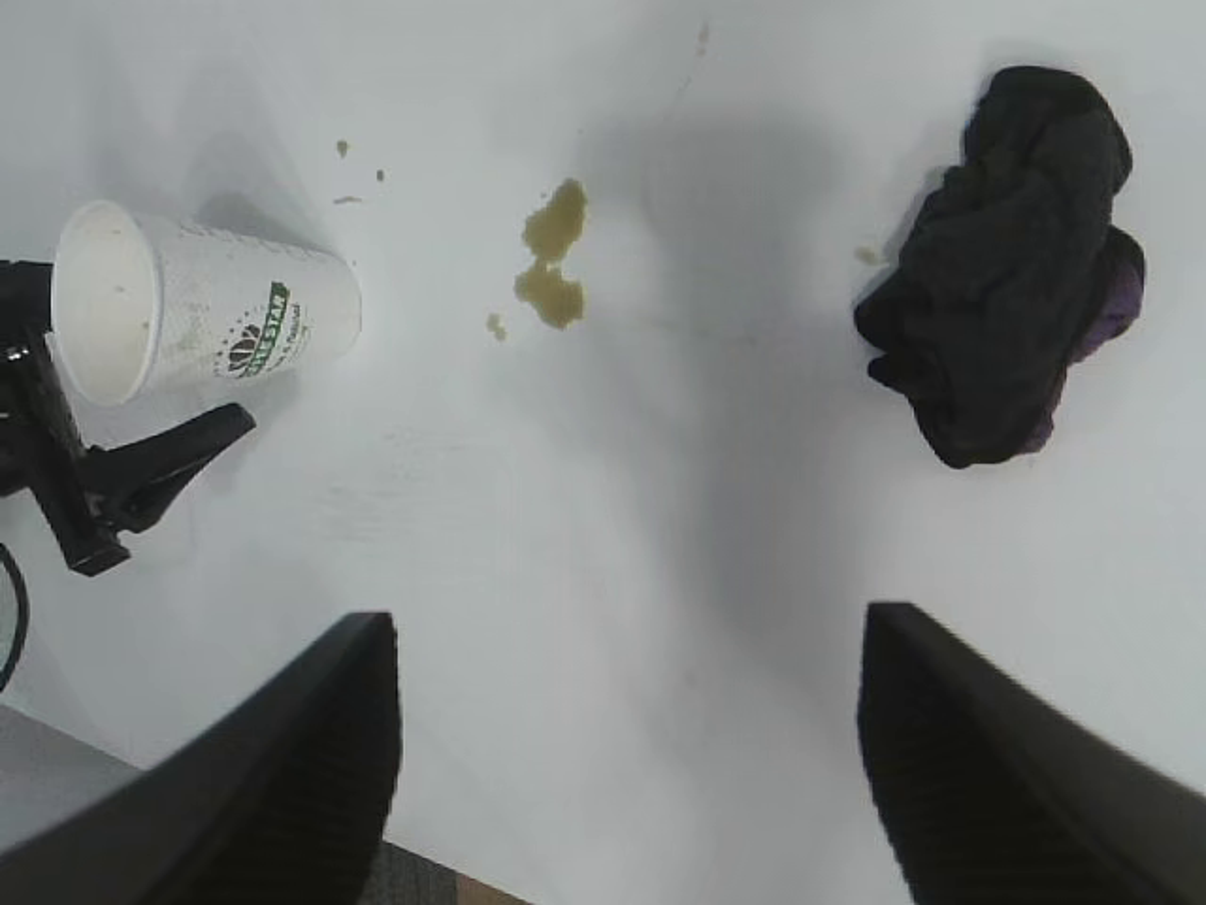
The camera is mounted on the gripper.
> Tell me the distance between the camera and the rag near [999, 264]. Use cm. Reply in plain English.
Close to 27.1 cm.
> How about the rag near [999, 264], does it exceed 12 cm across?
No.
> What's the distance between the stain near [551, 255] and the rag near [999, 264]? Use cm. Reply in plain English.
It comes to 19.8 cm.
